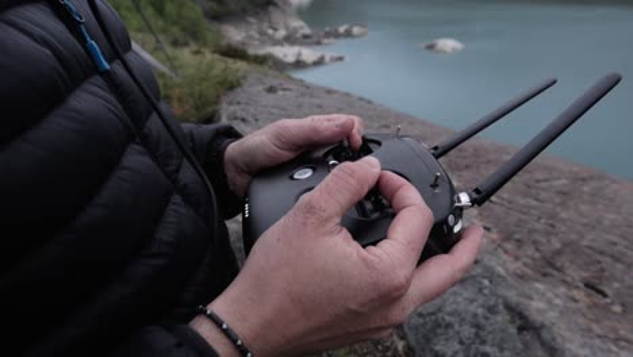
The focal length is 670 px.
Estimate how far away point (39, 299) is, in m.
0.390
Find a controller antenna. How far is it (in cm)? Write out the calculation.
Position in the image: (538, 142)
Endpoints: (461, 206), (618, 75)
Apparent size = √((618 − 461)² + (206 − 75)²) = 204 px
Actual size ≈ 15.0 cm
Distance = focal length × actual size ÷ apparent size = 670 × 15.0 ÷ 204 = 49.3 cm
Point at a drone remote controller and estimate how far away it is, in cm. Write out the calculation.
Position in the image: (410, 168)
Endpoints: (245, 217), (618, 81)
Apparent size = √((618 − 245)² + (217 − 81)²) = 397 px
Actual size ≈ 28.9 cm
Distance = focal length × actual size ÷ apparent size = 670 × 28.9 ÷ 397 = 48.8 cm
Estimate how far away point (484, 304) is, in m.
0.696
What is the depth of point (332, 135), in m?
0.547
